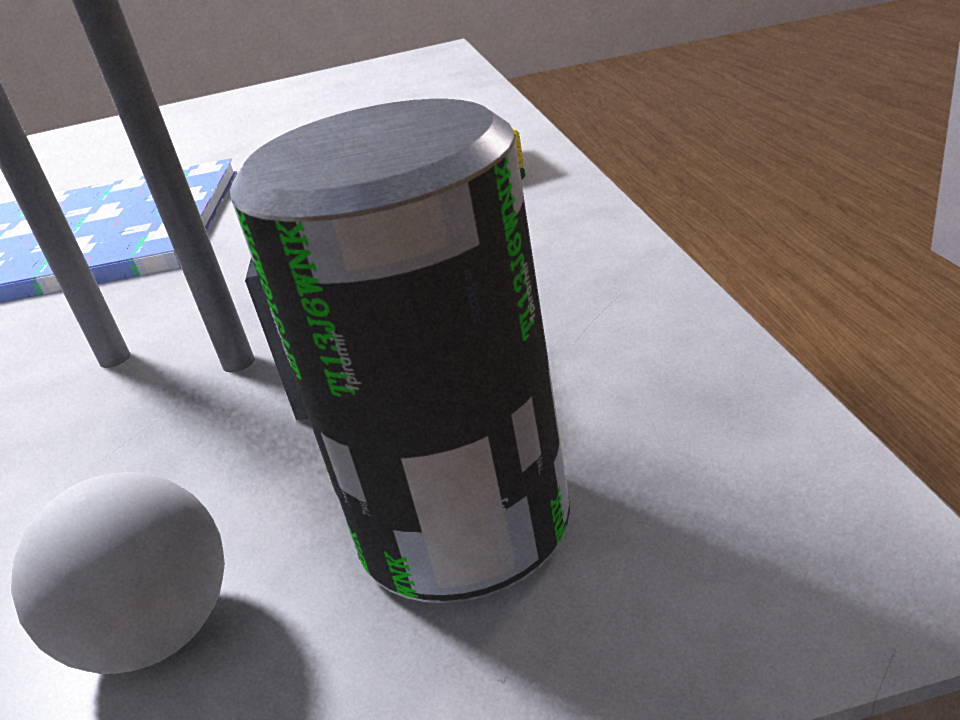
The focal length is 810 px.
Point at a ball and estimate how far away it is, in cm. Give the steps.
Position in the image: (117, 573)
Edge pixels: (48, 503), (186, 642)
Size in pixels = √((186 - 48)² + (642 - 503)²) = 196 px
Actual size ≈ 5.0 cm
Distance from the camera = focal length · actual size / size in pixels = 810 · 5.0 / 196 = 20.7 cm
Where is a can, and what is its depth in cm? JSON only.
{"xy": [415, 338], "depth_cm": 17.6}
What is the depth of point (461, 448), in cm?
19.3
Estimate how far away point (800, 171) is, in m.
2.22
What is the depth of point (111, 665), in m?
0.20
